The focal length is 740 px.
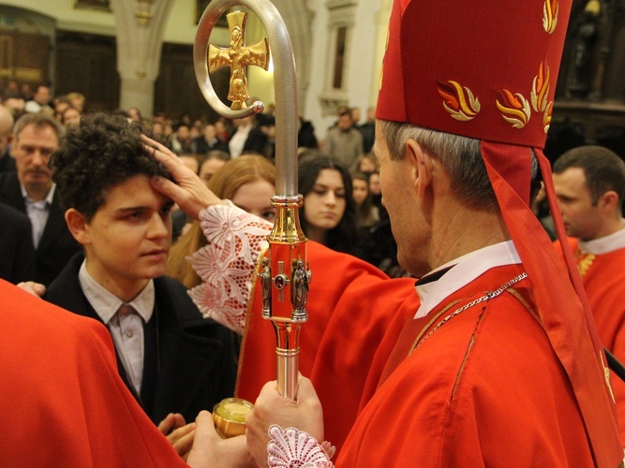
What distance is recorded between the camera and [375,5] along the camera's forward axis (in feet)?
41.4

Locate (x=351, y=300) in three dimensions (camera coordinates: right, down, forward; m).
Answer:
(0.11, 0.19, 2.05)

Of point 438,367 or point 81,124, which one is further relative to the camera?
point 81,124

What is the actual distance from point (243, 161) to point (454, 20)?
1.98 metres

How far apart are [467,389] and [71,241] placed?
9.49ft

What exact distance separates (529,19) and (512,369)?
66cm

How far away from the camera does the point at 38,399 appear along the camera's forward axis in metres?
1.00

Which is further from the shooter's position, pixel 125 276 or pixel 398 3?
pixel 125 276

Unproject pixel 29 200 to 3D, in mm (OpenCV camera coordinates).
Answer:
(-1527, -179, 3985)

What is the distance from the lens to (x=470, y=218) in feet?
4.68

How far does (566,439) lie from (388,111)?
27.8 inches

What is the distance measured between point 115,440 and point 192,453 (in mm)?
536

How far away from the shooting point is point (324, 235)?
4.12 meters

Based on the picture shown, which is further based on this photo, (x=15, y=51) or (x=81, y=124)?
(x=15, y=51)

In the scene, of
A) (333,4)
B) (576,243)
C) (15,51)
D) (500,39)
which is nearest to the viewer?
(500,39)

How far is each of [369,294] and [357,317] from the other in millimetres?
74

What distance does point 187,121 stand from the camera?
15718mm

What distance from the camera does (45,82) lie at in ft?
62.9

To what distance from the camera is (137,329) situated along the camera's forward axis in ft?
7.10

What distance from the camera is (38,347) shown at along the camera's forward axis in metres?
1.03

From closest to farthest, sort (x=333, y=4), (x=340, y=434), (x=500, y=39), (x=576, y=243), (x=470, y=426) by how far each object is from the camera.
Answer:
(x=470, y=426) < (x=500, y=39) < (x=340, y=434) < (x=576, y=243) < (x=333, y=4)

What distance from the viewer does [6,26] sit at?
61.9 feet

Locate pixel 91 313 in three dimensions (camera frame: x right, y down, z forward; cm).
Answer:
(-63, 23, 212)
